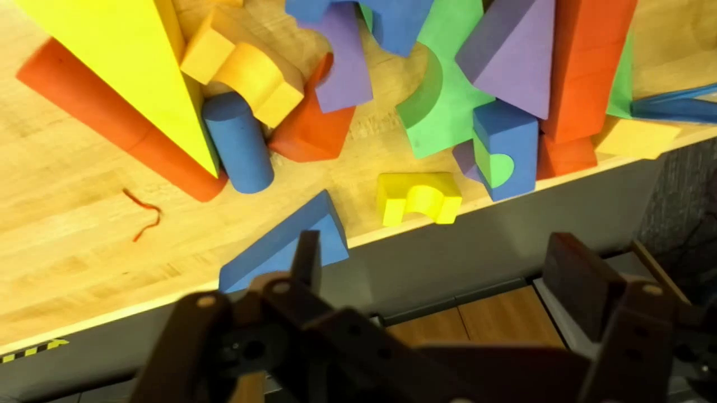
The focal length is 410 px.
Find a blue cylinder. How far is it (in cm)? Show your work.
Pixel: (240, 148)
Edges: (219, 94), (261, 190)
Span in the image = sqrt((261 - 219)**2 + (190 - 94)**2) = 105 px
Actual span ~ 8.0 cm
Depth = focal length * actual span / span in the image = 410 * 8.0 / 105 = 31.2 cm
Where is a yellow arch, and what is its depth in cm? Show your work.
Pixel: (420, 192)
Edges: (376, 200), (461, 197)
Span in the image = sqrt((461 - 376)**2 + (200 - 197)**2) = 85 px
Actual span ~ 8.2 cm
Depth = focal length * actual span / span in the image = 410 * 8.2 / 85 = 39.6 cm
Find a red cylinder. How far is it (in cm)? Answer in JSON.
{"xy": [101, 107], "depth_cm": 27.1}
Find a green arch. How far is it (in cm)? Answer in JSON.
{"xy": [456, 107], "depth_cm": 31.8}
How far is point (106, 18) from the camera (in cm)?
23.4
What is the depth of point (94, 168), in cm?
34.0
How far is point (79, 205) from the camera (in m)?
0.363
